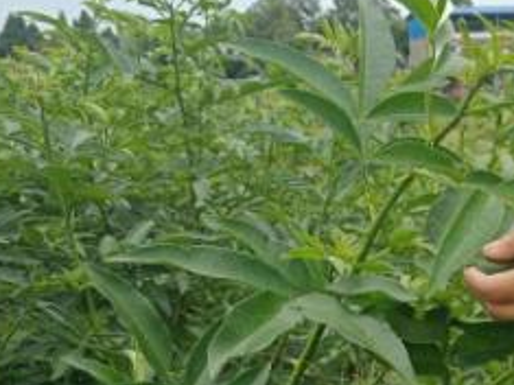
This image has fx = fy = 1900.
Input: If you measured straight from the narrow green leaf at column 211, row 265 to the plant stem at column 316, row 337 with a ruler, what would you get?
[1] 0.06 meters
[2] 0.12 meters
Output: [2] 0.12 meters
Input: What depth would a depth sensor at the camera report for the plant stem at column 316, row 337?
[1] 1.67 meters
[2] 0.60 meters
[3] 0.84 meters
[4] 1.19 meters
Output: [1] 1.67 meters
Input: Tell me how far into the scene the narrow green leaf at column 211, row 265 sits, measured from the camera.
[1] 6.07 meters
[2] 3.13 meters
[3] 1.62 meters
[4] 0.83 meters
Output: [3] 1.62 meters
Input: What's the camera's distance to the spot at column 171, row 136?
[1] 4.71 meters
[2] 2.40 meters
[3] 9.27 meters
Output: [2] 2.40 meters
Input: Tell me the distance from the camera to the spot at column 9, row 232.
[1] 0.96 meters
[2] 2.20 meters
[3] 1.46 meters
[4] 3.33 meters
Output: [2] 2.20 meters
